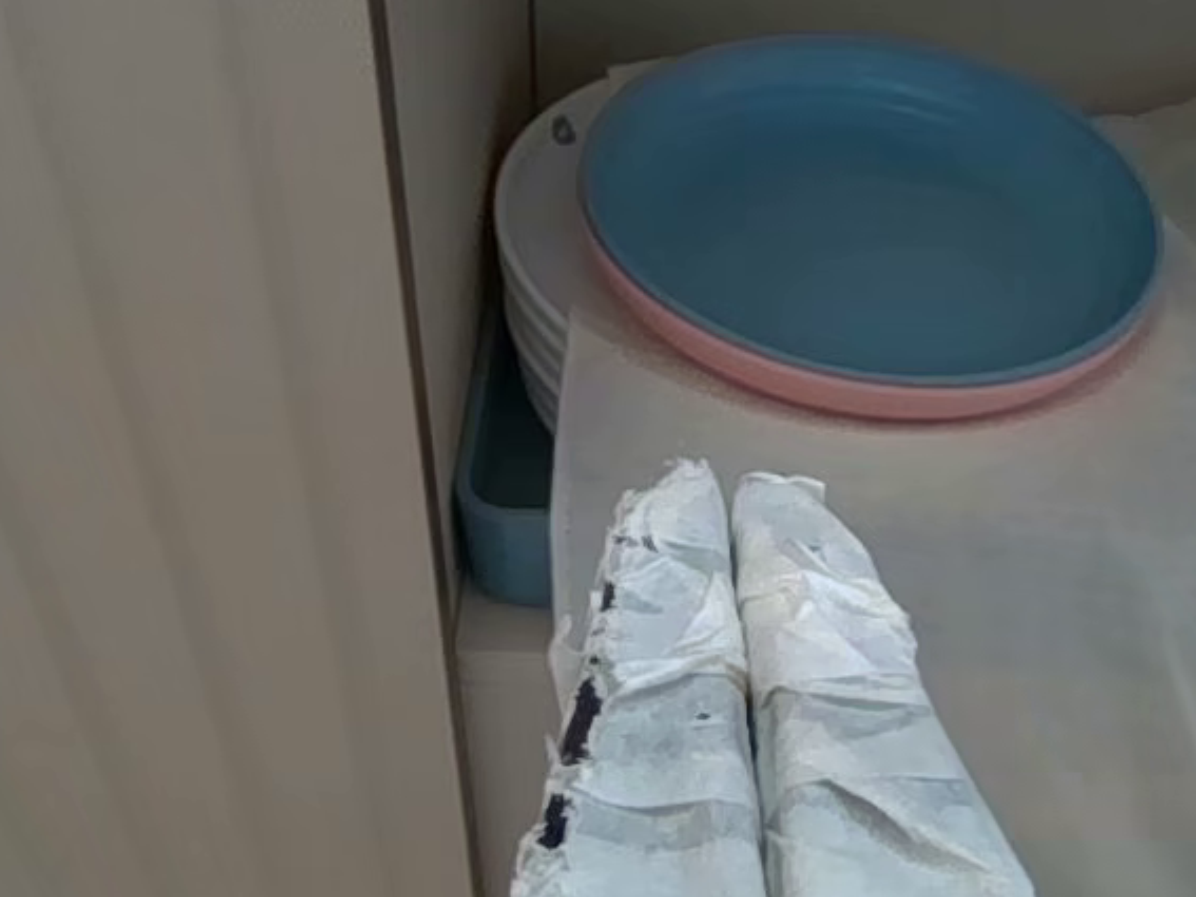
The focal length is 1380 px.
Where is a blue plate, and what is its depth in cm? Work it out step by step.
Pixel: (857, 199)
Opposite edges: (585, 153), (1156, 267)
Size in the image = sqrt((1156 - 585)^2 + (267 - 153)^2) = 582 px
Physical size ≈ 18.8 cm
Distance = focal length * physical size / size in the image = 1380 * 18.8 / 582 = 44.6 cm
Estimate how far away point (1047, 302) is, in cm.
43.8
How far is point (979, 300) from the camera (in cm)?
43.9
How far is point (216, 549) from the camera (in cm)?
36.5
